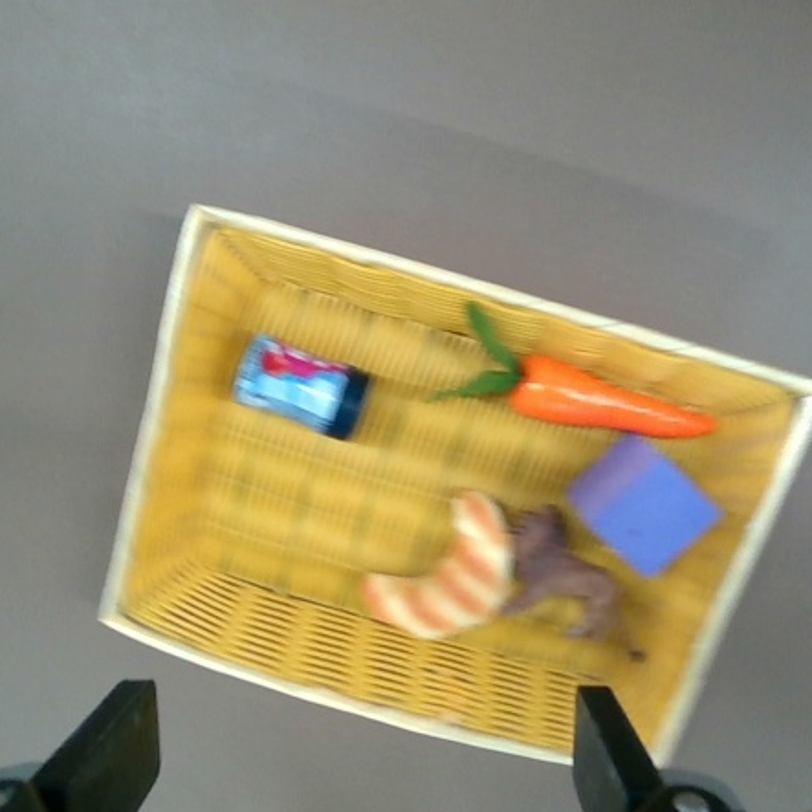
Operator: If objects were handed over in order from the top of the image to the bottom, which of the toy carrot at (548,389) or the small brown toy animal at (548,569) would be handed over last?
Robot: The small brown toy animal
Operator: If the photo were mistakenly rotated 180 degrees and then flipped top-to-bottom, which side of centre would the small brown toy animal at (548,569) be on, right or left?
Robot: Left
